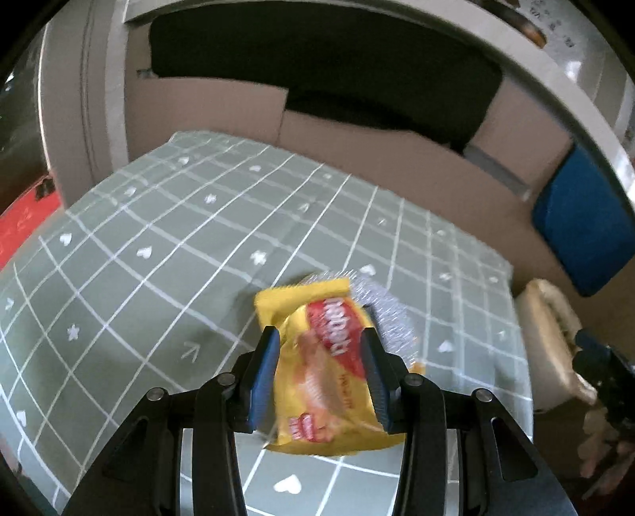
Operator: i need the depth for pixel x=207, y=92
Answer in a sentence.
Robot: The camera is separated from pixel x=207, y=92 by 33.8 centimeters.
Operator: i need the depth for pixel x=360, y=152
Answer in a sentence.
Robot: The camera is separated from pixel x=360, y=152 by 34.9 centimeters.
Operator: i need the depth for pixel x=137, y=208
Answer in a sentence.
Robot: The camera is separated from pixel x=137, y=208 by 20.2 centimeters.
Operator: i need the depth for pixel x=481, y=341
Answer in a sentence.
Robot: The camera is separated from pixel x=481, y=341 by 21.4 centimeters.
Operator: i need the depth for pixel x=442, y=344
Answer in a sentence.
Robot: The camera is separated from pixel x=442, y=344 by 19.9 centimeters.
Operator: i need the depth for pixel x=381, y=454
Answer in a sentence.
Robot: The camera is separated from pixel x=381, y=454 by 12.4 centimeters.
